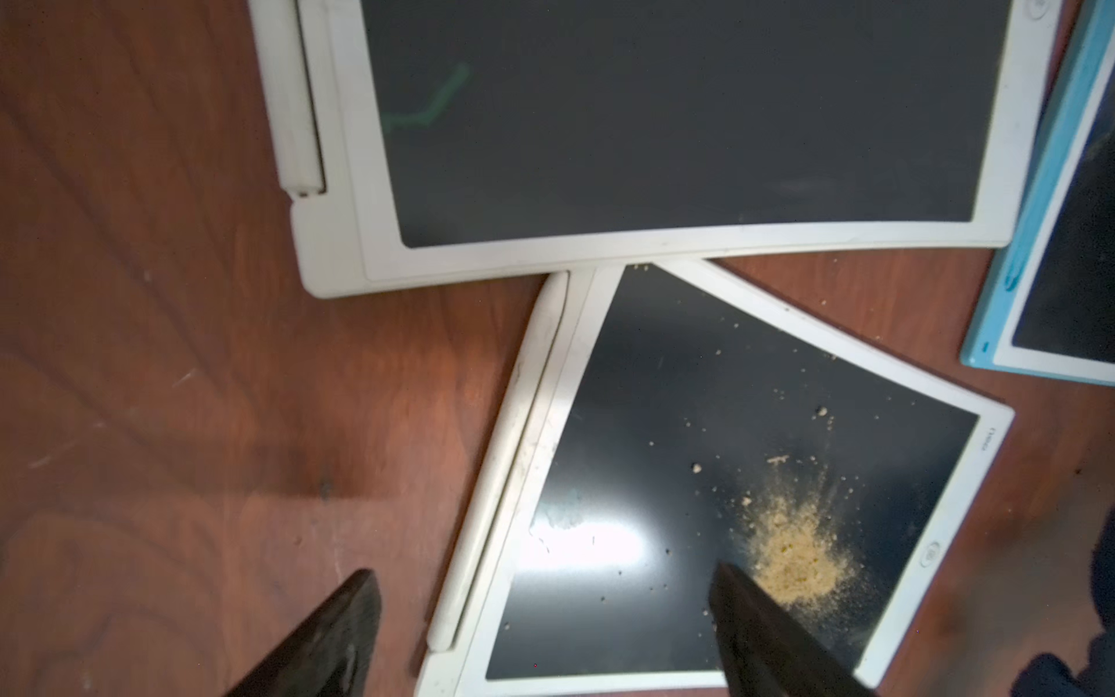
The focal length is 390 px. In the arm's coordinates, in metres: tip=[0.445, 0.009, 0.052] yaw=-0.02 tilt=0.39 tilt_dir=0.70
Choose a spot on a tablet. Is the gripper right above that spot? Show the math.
Tablet: pixel (505, 139)
Spot straight below the gripper: (517, 502)
Offset right in the picture: about -0.002 m
Offset up in the picture: about 0.100 m
Picture right, in the arm's axes = (cos(yaw), sin(yaw)) = (cos(-0.02), sin(-0.02)) = (1.000, -0.020)
Picture up, in the arm's axes = (-sin(yaw), cos(yaw)) = (0.020, 1.000)
Move = offset right * picture right + offset up * picture up = -0.002 * (1.000, -0.020) + 0.100 * (0.020, 1.000) = (0.000, 0.100) m
New position = tip + move = (0.445, 0.009) + (0.000, 0.100) = (0.445, 0.109) m
Distance to move = sqrt(0.000^2 + 0.100^2) = 0.100 m
Lined up (within 0.02 m)? 0.100 >= 0.02, so no
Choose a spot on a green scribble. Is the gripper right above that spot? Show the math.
Green scribble: pixel (424, 117)
Spot straight below the gripper: (517, 502)
Offset right in the picture: about -0.022 m
Offset up in the picture: about 0.103 m
Picture right, in the arm's axes = (cos(yaw), sin(yaw)) = (cos(-0.02), sin(-0.02)) = (1.000, -0.020)
Picture up, in the arm's axes = (-sin(yaw), cos(yaw)) = (0.020, 1.000)
Move = offset right * picture right + offset up * picture up = -0.022 * (1.000, -0.020) + 0.103 * (0.020, 1.000) = (-0.020, 0.103) m
New position = tip + move = (0.445, 0.009) + (-0.020, 0.103) = (0.425, 0.112) m
Distance to move = sqrt((-0.020)^2 + 0.103^2) = 0.105 m
Lined up (within 0.02 m)? 0.105 >= 0.02, so no
